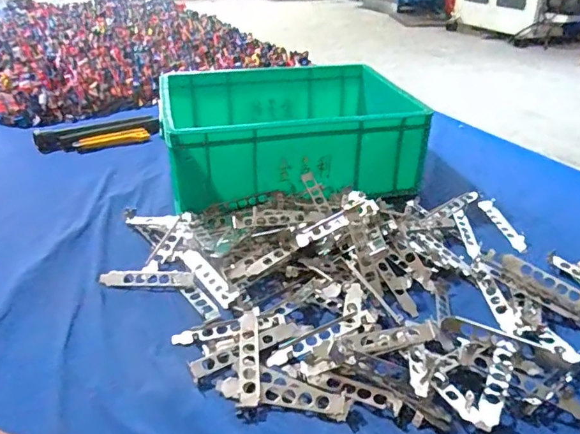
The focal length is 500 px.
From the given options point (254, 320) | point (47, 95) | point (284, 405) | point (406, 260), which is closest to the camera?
point (284, 405)

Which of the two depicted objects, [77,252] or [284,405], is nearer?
[284,405]

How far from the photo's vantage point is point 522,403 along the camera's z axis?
0.471 m

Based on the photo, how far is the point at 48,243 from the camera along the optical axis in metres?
0.706

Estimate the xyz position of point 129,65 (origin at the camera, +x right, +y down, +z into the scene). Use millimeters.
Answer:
(-474, -447, 1469)

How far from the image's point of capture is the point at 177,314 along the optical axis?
0.584m

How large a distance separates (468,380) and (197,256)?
14.08 inches

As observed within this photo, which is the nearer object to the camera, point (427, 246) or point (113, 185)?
point (427, 246)

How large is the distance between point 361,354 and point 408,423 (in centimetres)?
7.3

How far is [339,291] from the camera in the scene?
0.601m

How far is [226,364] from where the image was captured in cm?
50.9

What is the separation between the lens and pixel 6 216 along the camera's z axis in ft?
2.533

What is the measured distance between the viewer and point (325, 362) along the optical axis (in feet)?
1.632

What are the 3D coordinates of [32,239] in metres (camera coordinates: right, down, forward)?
(-0.365, 0.030, 0.723)

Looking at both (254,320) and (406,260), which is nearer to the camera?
(254,320)

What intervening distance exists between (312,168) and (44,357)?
17.07 inches

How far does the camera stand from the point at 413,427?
17.97 inches

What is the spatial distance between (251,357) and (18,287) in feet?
1.026

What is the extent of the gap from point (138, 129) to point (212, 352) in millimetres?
670

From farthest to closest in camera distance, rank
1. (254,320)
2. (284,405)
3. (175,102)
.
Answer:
(175,102)
(254,320)
(284,405)

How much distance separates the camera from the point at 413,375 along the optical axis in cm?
46.7

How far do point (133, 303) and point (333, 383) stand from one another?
0.261m

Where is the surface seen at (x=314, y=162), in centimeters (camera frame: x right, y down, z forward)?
(3.8, -8.4, 76.7)
